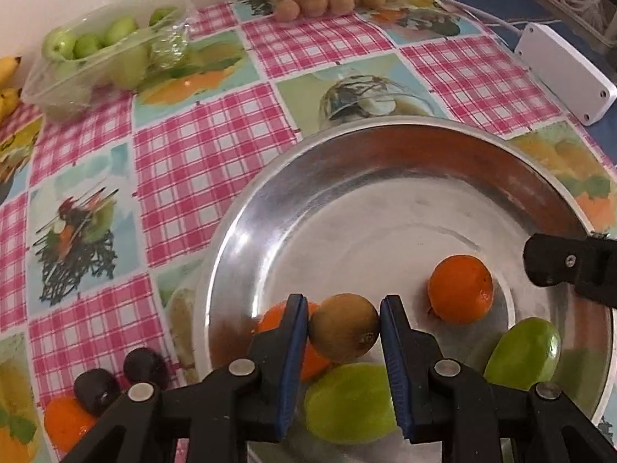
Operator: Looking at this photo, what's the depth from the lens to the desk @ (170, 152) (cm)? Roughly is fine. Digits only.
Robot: 23
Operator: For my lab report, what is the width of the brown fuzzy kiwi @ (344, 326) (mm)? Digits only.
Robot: 24
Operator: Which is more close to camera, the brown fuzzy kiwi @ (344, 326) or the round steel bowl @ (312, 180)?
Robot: brown fuzzy kiwi
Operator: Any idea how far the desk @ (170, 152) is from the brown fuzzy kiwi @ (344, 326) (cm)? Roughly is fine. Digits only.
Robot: 20
